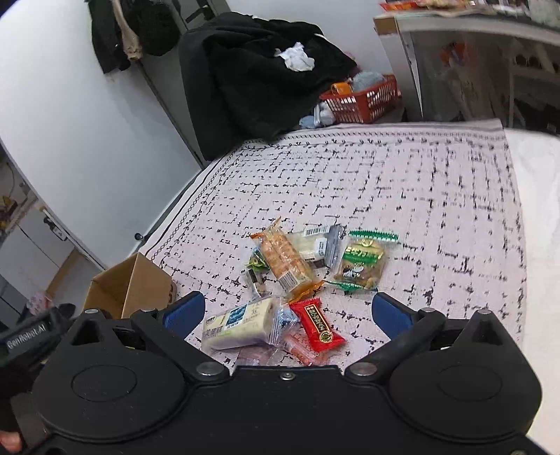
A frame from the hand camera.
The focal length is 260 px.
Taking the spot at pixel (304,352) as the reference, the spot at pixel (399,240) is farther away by 6 cm.
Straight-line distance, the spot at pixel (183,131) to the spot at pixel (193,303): 161 cm.
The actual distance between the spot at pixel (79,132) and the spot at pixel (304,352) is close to 143 cm.
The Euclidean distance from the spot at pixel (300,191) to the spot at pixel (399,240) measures 20 cm.
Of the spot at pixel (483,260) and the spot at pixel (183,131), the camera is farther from the spot at pixel (183,131).
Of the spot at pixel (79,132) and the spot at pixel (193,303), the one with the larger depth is the spot at pixel (79,132).
